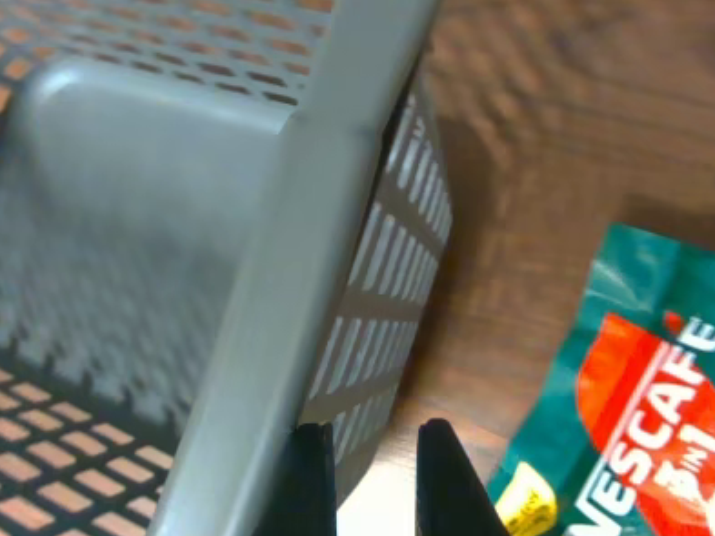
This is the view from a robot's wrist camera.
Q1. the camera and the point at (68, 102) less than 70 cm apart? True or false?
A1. true

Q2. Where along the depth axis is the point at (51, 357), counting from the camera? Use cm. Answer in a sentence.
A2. The point at (51, 357) sits 41.9 cm from the camera.

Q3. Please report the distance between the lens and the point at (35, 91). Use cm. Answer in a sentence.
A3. The point at (35, 91) sits 44.8 cm from the camera.

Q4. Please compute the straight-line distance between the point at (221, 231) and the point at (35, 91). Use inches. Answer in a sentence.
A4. A string stretched from the point at (221, 231) to the point at (35, 91) would measure 7.5 in.

